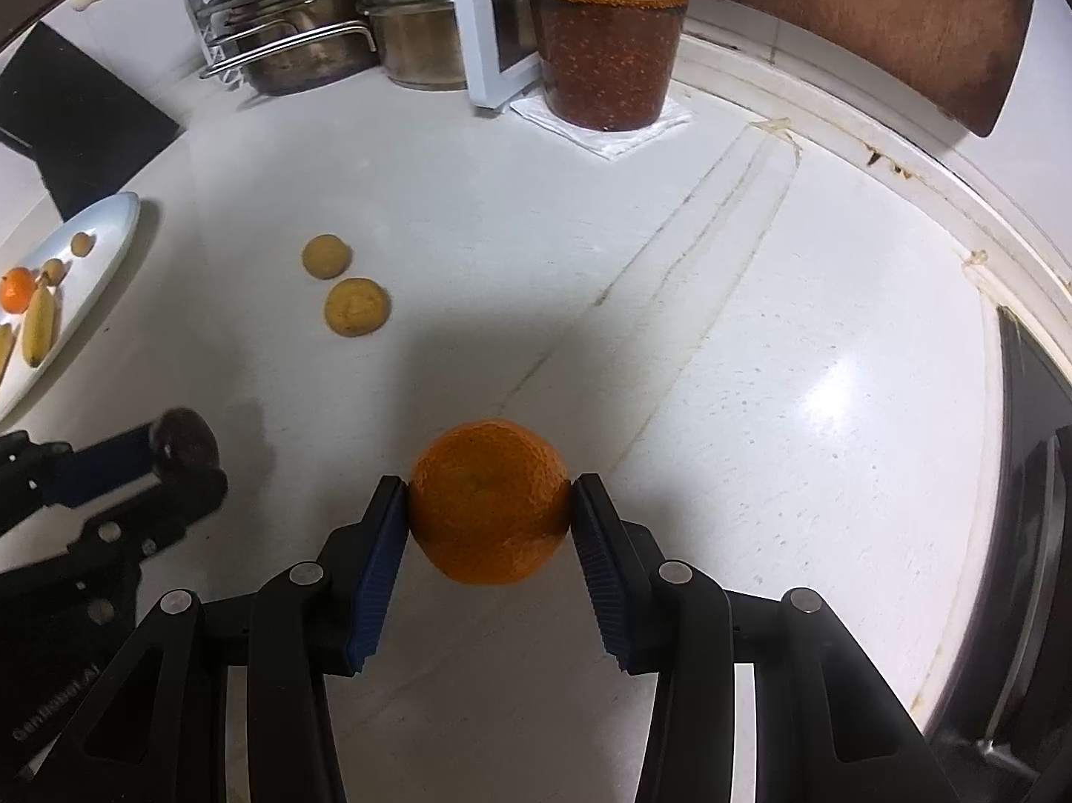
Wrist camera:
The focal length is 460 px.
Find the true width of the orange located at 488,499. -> 40 mm
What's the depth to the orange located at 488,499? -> 106 mm
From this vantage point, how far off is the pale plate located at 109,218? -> 289 mm
